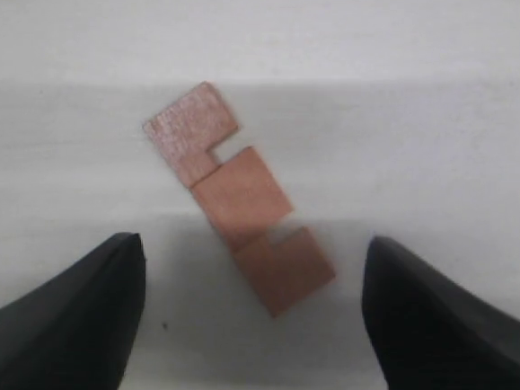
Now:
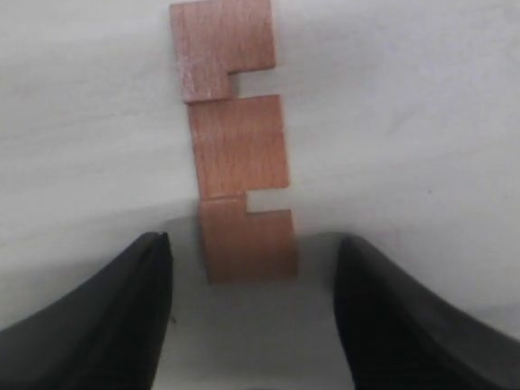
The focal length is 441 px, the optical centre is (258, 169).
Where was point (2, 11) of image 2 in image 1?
[73, 39]
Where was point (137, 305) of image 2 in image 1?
on the gripper
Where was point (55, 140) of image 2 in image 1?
[95, 150]
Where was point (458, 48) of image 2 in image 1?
[434, 131]
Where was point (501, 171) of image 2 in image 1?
[457, 234]
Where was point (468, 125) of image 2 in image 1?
[435, 193]
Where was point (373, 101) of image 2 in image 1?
[362, 161]
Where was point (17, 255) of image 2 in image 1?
[40, 243]
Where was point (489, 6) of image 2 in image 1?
[462, 103]
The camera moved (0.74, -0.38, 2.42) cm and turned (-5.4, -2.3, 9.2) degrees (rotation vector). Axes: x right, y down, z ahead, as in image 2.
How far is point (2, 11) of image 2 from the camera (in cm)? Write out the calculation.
Match in image 1: (73, 39)
Lens distortion: small
Corrected for the turn = (73, 39) rotated by (5.4, 2.3, -9.2) degrees = (67, 26)
Disparity in x = 67 - 2 = 65 px
Pixels from centre = 67 - 258 = -191 px
Depth = (focal length · move right - pixels from centre · move ahead) / disparity = (441 · 0.74 - (-191) · 2.42) / 65 = (326.34 - (-462.22)) / 65 = 788.56 / 65 = 12.1 cm
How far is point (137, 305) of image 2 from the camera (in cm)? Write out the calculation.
Match in image 1: it moves with the camera, so can't triangulate
Depth by eye ≈ 9.1 cm
